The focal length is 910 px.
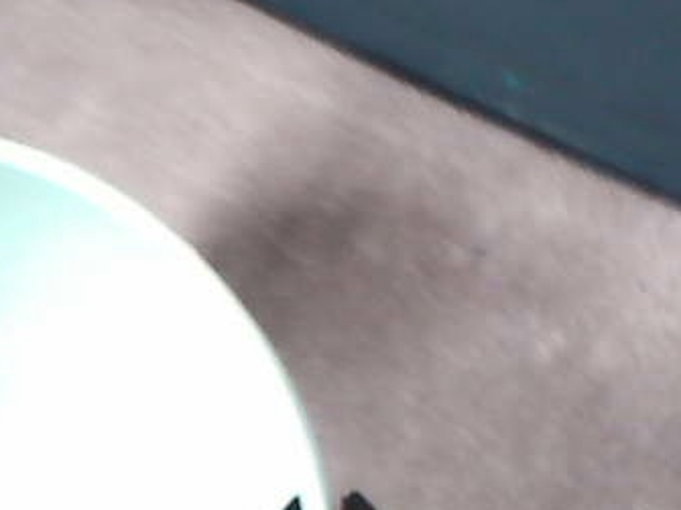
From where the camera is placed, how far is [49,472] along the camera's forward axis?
6.66 inches

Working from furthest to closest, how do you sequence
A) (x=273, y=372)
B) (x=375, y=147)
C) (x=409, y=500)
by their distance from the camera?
(x=375, y=147) → (x=409, y=500) → (x=273, y=372)

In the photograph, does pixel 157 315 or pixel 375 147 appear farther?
pixel 375 147

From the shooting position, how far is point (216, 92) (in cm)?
23.2

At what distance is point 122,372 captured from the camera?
0.548 ft

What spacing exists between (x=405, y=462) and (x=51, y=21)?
15.1 cm

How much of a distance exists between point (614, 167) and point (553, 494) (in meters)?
0.07

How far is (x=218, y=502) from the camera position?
16.0 centimetres

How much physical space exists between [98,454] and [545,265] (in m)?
0.10

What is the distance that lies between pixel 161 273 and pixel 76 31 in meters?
0.12

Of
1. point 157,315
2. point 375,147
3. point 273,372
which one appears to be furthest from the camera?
point 375,147

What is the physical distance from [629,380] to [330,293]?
0.07m

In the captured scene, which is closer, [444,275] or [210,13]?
[444,275]

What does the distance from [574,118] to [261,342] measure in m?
0.12

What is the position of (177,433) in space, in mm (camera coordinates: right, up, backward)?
(-30, -33, -164)

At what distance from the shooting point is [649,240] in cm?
19.8

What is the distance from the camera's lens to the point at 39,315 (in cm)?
16.6

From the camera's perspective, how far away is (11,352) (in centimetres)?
16.9

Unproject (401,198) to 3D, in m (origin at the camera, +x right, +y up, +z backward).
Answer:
(0.014, 0.013, -0.214)

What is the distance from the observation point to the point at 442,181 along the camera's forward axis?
8.36 inches

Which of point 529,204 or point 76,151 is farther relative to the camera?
point 76,151

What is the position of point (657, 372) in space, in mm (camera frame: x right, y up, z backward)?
(66, -25, -191)

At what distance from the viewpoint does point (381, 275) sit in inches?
8.27
